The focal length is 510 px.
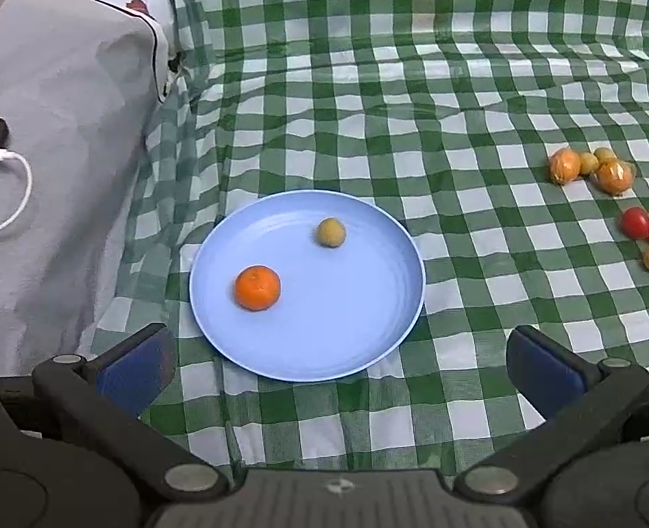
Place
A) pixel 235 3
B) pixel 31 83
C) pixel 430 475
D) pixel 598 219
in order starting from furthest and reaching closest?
pixel 235 3, pixel 598 219, pixel 31 83, pixel 430 475

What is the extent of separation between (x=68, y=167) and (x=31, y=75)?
0.110 meters

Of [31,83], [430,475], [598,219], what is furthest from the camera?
[598,219]

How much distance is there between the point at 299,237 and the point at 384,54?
13.05 inches

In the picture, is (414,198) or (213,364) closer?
(213,364)

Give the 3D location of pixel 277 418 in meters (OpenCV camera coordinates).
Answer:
(-0.035, 0.115, 0.366)

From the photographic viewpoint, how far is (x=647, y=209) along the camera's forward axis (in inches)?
18.62

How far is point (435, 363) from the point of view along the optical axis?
383 mm

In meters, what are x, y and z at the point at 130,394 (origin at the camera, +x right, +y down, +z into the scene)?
(-0.045, 0.031, 0.110)

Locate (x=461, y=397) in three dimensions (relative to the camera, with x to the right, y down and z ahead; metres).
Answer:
(0.101, 0.102, 0.366)

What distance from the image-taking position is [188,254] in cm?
43.9

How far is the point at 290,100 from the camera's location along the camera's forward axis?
23.18 inches

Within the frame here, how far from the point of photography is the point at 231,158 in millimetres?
519

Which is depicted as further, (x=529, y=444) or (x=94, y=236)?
(x=94, y=236)

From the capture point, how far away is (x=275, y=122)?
564 millimetres

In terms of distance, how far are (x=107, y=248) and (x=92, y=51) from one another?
198 millimetres

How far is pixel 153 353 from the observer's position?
0.126 m

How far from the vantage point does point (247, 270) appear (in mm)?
415

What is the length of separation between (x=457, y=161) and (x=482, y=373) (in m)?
0.245

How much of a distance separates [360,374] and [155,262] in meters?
0.194

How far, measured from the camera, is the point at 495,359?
0.384m

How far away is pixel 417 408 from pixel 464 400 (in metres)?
0.037
